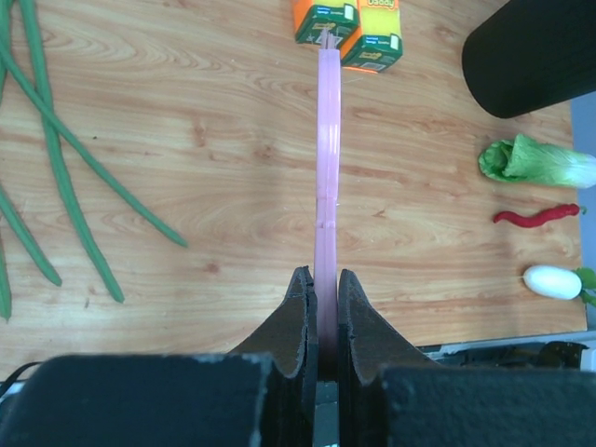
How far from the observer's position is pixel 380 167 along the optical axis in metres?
0.626

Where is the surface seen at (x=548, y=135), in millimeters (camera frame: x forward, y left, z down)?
(798, -526, -185)

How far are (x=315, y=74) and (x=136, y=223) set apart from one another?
1.079 ft

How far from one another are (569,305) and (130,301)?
796 millimetres

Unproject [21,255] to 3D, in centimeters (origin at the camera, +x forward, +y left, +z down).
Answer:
(44.1, 28.5, 3.4)

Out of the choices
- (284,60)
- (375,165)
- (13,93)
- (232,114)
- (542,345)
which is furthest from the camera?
(542,345)

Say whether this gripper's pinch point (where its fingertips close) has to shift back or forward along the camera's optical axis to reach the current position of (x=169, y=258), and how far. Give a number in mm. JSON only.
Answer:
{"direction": "forward", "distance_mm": 346}

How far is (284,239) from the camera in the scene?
0.551 m

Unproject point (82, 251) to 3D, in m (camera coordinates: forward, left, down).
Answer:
(0.461, 0.235, 0.031)

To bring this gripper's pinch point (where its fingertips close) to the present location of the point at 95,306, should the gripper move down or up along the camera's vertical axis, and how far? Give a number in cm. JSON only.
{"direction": "down", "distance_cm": 7.3}

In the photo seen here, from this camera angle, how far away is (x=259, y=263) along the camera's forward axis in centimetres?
53.5

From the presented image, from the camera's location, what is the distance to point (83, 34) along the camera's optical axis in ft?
1.603

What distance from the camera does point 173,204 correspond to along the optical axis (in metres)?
0.503

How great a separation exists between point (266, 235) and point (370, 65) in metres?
0.312

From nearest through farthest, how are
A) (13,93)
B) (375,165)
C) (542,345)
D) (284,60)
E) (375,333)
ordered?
(375,333) → (13,93) → (284,60) → (375,165) → (542,345)

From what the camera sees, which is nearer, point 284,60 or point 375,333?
point 375,333

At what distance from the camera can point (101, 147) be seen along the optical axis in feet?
1.578

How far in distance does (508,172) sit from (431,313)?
11.01 inches

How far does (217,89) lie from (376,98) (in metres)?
0.253

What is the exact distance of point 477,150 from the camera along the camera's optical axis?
0.712 metres

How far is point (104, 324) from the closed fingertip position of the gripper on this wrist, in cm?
39.5

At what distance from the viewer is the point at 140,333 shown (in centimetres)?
47.2

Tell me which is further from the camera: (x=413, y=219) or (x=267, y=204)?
(x=413, y=219)

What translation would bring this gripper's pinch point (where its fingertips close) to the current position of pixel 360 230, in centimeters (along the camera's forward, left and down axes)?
(45.0, -8.3, -0.8)

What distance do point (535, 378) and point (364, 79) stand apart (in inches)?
25.81

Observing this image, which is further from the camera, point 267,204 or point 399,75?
point 399,75

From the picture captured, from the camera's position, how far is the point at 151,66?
51.3 centimetres
